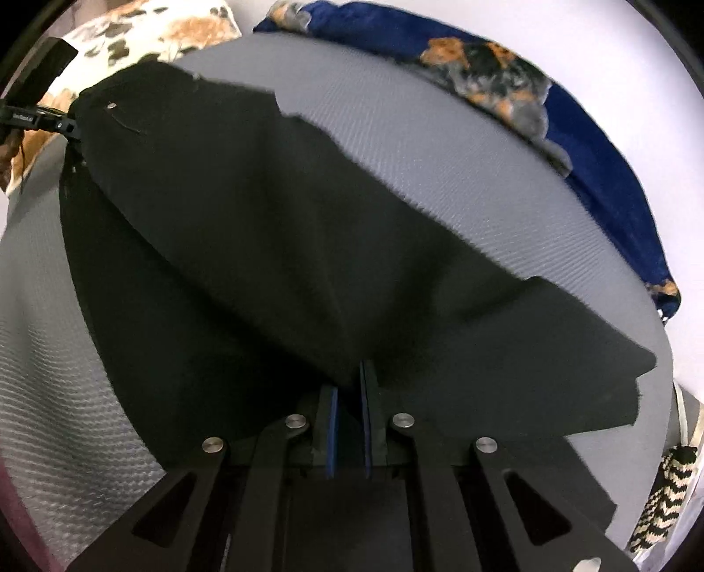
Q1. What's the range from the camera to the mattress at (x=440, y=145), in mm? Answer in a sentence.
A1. The camera sees the mattress at (x=440, y=145) at a depth of 242 millimeters.

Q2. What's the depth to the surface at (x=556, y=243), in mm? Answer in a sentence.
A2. The surface at (x=556, y=243) has a depth from the camera of 224 millimeters.

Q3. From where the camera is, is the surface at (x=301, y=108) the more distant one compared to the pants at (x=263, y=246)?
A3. yes

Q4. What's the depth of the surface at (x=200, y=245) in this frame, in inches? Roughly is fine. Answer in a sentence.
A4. The range from the camera to the surface at (x=200, y=245) is 5 inches.

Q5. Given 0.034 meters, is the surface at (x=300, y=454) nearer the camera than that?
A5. no

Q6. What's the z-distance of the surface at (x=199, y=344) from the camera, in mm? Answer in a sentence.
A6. The range from the camera to the surface at (x=199, y=344) is 120 millimeters.

